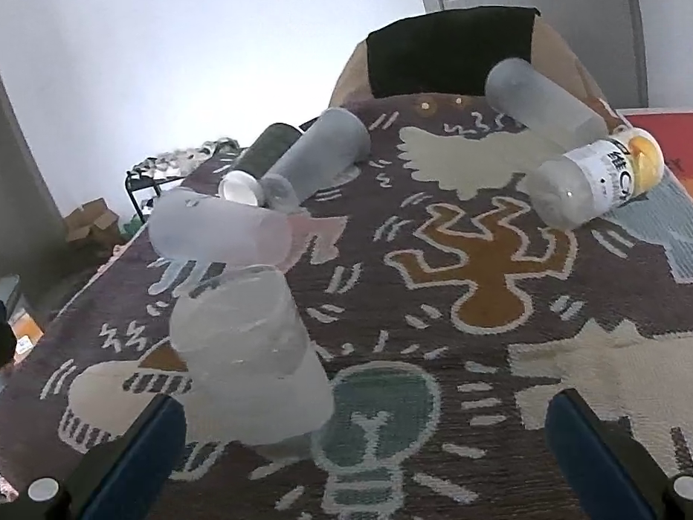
1. If the two objects were actually the same size, which would look smaller in the image, the labelled bottle at (518, 90) or the frosted cup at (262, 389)?
the labelled bottle
2. Suppose a robot must pull the labelled bottle at (518, 90), not push it, so it lines up with the image centre. Which side of the labelled bottle at (518, 90) should the gripper hold, left or right?
left
3. After a 90-degree clockwise rotation of the image, is the labelled bottle at (518, 90) positioned above or below the frosted cup?
below
